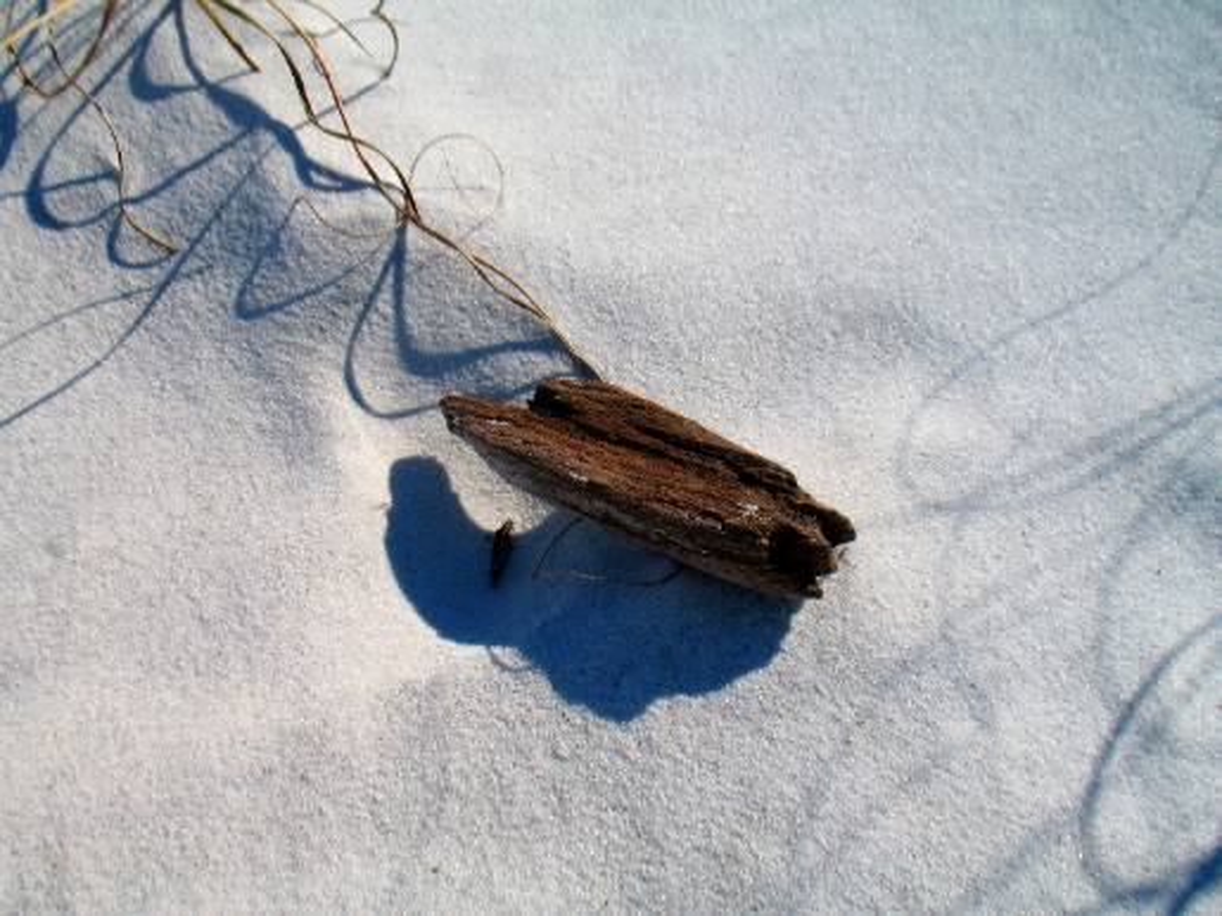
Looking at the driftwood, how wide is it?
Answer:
approx. 44 millimetres
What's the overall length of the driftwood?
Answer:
approx. 140 millimetres
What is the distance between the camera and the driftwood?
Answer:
approx. 456 millimetres
